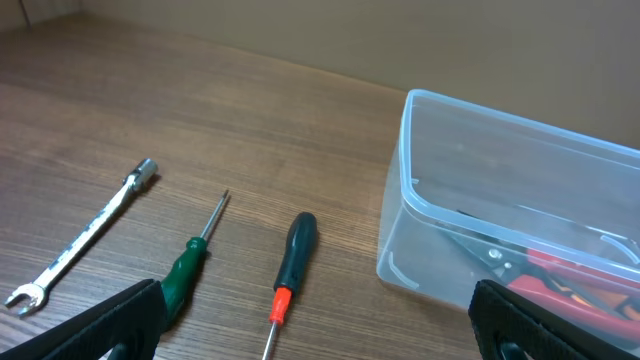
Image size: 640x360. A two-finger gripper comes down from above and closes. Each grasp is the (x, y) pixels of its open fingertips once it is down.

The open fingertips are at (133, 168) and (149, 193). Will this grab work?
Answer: Yes

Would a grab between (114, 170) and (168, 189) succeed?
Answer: Yes

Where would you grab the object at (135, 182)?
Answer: [[102, 196], [136, 206]]

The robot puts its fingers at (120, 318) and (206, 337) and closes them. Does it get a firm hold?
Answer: No

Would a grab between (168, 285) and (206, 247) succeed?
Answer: No

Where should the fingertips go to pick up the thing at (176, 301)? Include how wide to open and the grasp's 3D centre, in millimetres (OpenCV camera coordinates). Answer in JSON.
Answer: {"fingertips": [[157, 270], [210, 280]], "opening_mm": 38, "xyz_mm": [-98, 68, 233]}

